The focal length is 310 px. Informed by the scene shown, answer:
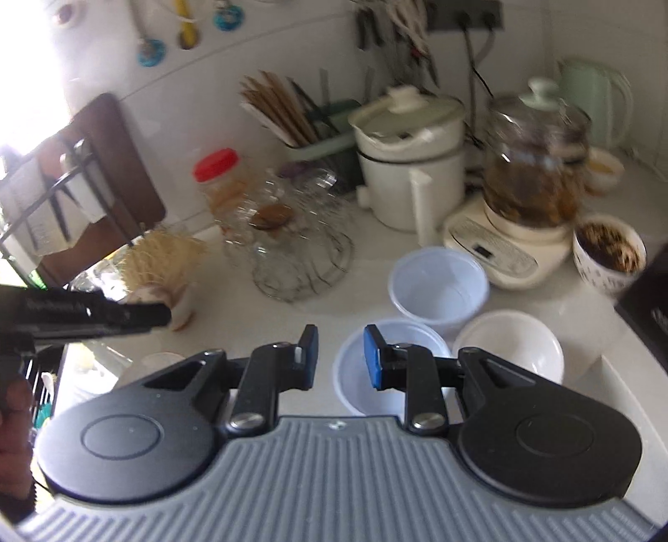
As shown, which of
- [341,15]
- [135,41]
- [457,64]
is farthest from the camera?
[457,64]

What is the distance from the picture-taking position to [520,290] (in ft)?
1.195

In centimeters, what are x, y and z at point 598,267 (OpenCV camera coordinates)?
(32.1, 1.5, 27.9)

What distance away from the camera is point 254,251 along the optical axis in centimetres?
41.2

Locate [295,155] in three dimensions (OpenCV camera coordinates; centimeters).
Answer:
(-7.4, -17.4, 51.9)

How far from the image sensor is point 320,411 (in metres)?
0.319

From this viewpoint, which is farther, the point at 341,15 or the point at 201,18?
the point at 341,15

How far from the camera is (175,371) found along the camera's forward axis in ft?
0.242

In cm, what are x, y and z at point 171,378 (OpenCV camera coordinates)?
(-4.6, 3.4, 7.1)

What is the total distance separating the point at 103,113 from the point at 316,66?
432 mm

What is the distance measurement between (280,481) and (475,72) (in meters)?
0.833

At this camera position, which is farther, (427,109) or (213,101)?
(213,101)

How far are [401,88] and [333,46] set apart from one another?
225 millimetres

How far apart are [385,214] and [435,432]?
468mm

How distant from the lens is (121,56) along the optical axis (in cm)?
38.2

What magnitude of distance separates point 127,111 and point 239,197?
303 mm

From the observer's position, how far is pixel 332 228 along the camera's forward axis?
0.453 m

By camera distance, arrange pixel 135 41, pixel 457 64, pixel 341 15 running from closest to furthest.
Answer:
1. pixel 135 41
2. pixel 341 15
3. pixel 457 64

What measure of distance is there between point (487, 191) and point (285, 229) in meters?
0.289

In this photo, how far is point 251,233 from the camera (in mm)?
405

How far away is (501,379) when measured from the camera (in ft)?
0.236

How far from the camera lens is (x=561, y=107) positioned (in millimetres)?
280
